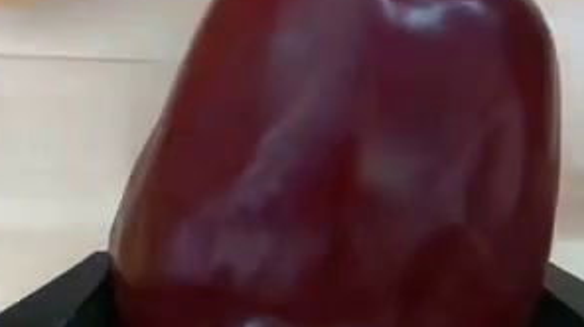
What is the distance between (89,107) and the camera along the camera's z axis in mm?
152

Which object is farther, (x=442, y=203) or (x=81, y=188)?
(x=81, y=188)

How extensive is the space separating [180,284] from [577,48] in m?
0.119

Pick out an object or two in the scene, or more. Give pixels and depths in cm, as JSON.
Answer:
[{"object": "dark apple", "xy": [344, 209], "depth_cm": 7.7}]

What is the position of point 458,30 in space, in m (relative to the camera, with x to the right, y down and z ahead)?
(0.019, -0.015, 0.075)

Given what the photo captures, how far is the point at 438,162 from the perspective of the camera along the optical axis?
7.6cm

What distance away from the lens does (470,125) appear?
0.076 meters

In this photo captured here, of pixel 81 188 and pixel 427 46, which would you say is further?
pixel 81 188

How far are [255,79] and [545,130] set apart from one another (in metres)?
0.035

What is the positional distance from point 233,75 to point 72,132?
3.49 inches

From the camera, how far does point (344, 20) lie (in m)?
0.075

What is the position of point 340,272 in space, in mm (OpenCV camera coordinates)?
(6, 13, 78)

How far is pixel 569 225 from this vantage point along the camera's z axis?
0.170 m

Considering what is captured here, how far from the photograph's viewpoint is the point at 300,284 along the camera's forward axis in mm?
78

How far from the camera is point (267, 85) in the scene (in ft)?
0.252

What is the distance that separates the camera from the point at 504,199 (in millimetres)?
78

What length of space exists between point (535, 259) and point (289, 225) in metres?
0.031
